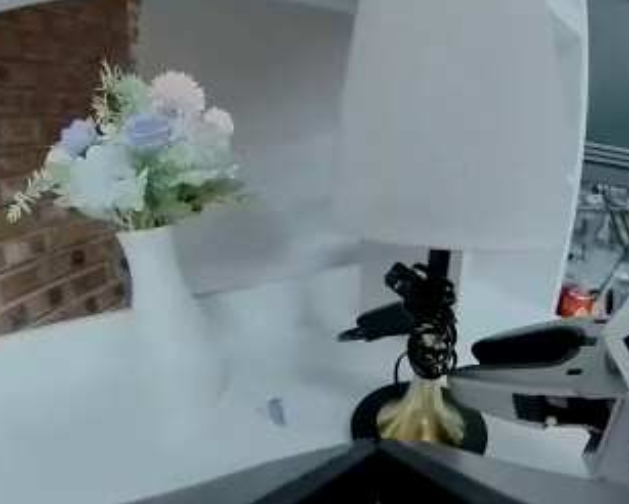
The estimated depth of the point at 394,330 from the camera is 0.23 m.
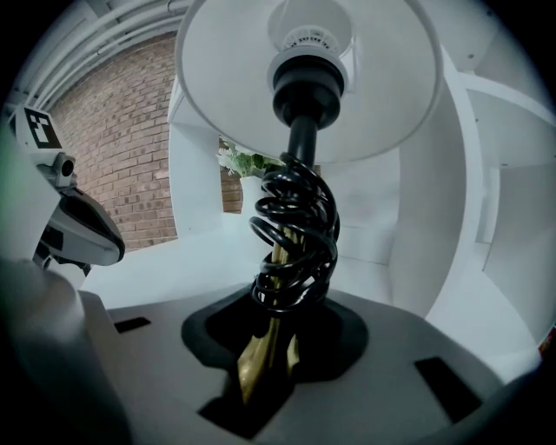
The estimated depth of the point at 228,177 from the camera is 0.71 m.
